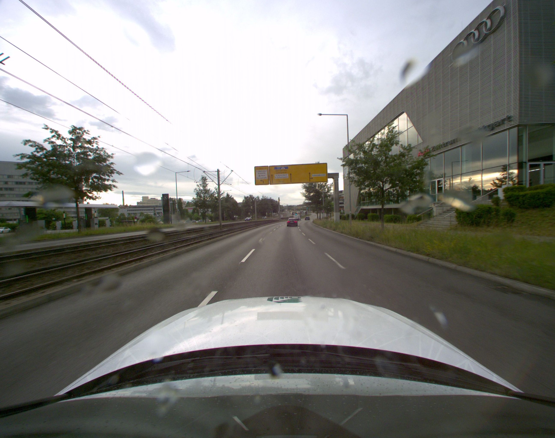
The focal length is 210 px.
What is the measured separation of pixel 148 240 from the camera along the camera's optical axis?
13.9 m

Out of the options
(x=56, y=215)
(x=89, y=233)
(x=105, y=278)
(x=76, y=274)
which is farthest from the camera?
(x=56, y=215)

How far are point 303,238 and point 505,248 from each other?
10.4 meters

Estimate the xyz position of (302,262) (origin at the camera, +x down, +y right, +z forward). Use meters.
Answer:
(1.52, 0.74, 7.10)

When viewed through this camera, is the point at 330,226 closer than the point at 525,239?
No

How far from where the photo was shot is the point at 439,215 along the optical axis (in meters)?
18.8

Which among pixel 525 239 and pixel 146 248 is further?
pixel 146 248

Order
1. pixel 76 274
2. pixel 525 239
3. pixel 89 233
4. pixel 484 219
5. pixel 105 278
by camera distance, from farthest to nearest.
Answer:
1. pixel 89 233
2. pixel 484 219
3. pixel 525 239
4. pixel 76 274
5. pixel 105 278

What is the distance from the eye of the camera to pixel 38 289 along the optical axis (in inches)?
186

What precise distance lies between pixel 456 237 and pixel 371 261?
2964mm

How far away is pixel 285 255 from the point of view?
8518 millimetres

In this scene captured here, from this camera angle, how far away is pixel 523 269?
489 centimetres

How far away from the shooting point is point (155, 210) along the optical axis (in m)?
45.2

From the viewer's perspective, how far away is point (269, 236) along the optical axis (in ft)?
57.3

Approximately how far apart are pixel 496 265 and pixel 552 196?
11250 millimetres

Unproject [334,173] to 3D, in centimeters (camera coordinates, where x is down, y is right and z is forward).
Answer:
(-599, 730, 2828)

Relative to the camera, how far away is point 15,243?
16561 mm

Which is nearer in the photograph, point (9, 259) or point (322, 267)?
point (322, 267)

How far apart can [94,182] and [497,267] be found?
3219cm

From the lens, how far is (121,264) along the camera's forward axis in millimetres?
7137

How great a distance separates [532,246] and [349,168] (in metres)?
9.62

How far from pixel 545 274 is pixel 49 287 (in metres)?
10.5

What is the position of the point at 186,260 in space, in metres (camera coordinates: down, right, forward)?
(1.53, -3.47, 7.58)
